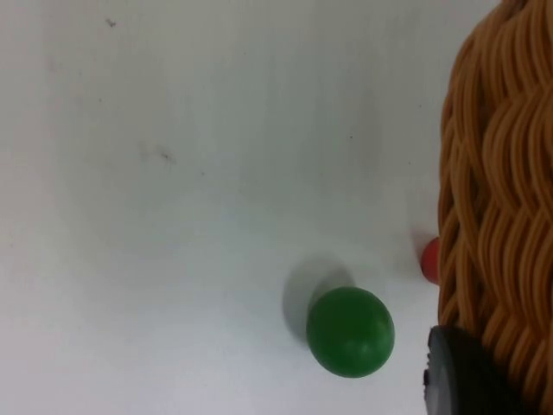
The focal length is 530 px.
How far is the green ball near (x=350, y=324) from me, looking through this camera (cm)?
24.8
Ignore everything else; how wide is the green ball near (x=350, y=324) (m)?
0.042
